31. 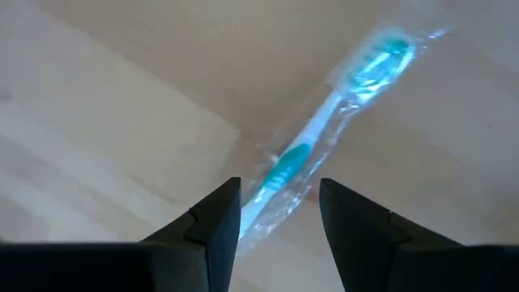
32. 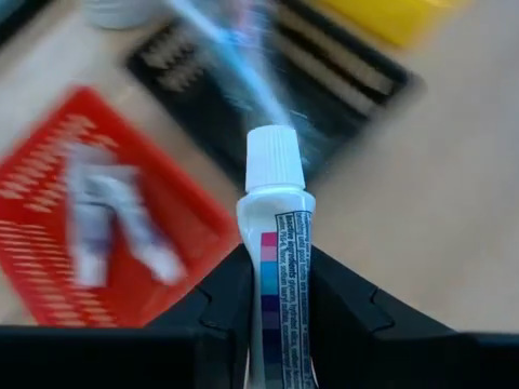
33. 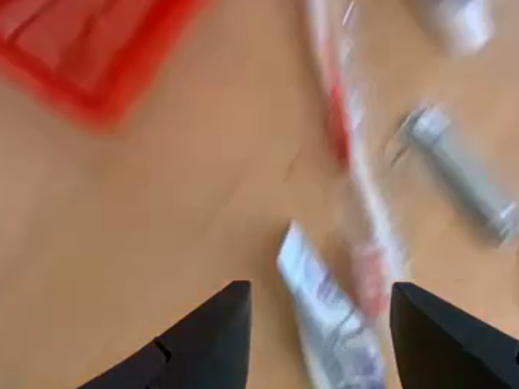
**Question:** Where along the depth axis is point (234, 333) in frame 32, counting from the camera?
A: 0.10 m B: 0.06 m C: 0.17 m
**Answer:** B

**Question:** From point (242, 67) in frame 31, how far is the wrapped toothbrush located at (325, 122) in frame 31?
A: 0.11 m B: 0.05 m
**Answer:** B

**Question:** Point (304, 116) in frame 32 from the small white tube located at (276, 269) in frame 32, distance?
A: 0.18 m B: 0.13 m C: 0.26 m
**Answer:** A

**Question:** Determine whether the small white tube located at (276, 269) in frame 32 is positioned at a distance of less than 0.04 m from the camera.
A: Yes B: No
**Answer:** B

